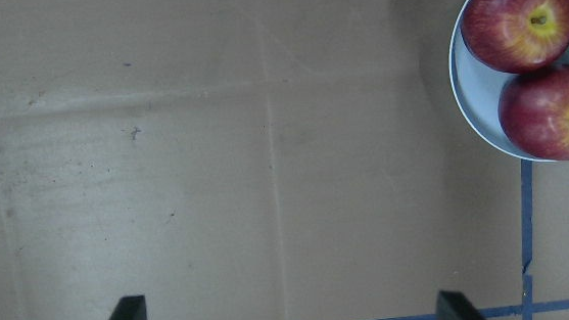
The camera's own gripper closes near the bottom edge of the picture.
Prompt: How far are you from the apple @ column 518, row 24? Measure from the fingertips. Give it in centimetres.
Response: Approximately 29.6 cm.

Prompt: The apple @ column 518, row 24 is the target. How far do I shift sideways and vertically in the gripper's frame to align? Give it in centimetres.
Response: 18.1 cm right; 12.0 cm up.

